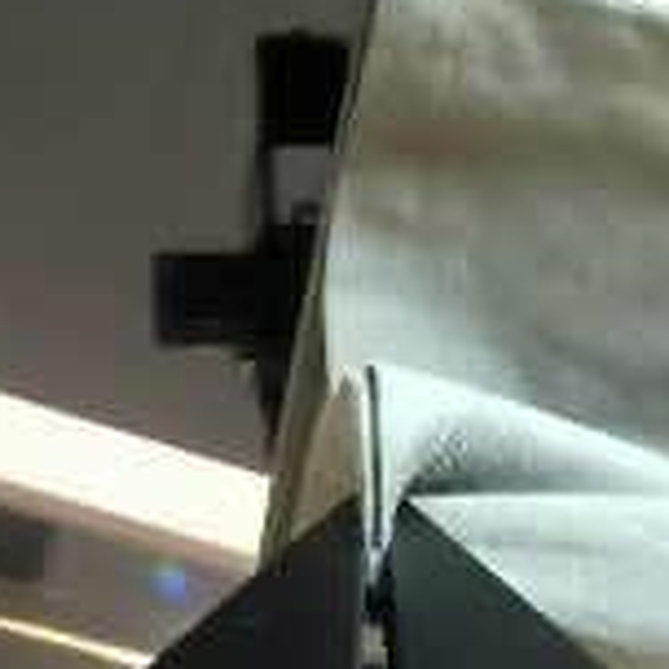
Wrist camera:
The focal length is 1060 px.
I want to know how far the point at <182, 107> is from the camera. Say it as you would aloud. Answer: Twenty-five centimetres
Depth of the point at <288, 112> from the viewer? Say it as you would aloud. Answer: Twenty-five centimetres
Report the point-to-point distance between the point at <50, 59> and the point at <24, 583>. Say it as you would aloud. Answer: Thirteen centimetres
